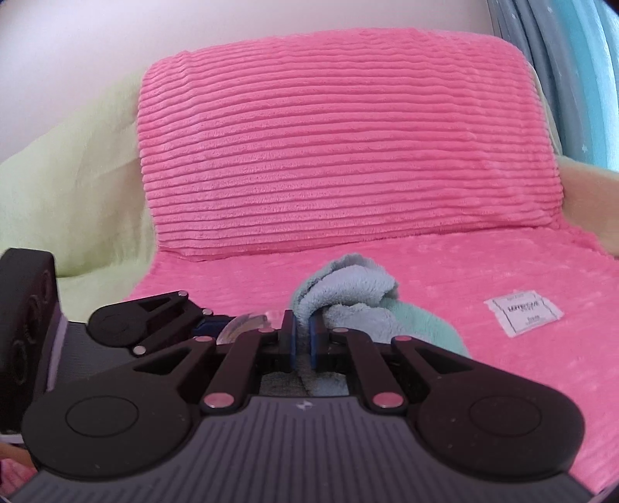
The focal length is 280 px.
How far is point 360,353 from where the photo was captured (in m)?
0.085

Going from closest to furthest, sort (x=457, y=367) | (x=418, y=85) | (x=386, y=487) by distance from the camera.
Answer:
(x=386, y=487)
(x=457, y=367)
(x=418, y=85)

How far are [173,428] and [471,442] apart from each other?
0.061 m

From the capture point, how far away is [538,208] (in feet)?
1.622

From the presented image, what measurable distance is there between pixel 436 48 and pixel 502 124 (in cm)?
22.5

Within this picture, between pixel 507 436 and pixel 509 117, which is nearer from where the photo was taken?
pixel 507 436

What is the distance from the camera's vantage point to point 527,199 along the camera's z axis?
492mm

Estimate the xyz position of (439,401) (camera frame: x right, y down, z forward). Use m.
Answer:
(0.032, 0.030, 0.058)

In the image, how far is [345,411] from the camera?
59 millimetres

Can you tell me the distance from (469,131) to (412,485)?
0.638 metres

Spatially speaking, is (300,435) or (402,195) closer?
(300,435)

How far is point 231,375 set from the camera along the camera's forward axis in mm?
71

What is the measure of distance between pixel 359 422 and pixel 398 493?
2.0 cm

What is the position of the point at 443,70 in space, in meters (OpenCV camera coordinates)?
(0.303, -0.430, 0.459)

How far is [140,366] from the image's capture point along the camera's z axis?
6.9 centimetres

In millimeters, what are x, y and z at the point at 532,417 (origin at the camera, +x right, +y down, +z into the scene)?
(55, 35, 47)

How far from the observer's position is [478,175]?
19.47 inches

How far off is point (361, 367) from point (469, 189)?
1.855 ft

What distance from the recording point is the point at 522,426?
45 millimetres

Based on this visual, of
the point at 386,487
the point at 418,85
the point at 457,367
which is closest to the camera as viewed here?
the point at 386,487

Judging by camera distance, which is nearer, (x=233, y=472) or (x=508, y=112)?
(x=233, y=472)

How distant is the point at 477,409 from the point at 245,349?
0.222 ft

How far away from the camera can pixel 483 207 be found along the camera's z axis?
19.76 inches
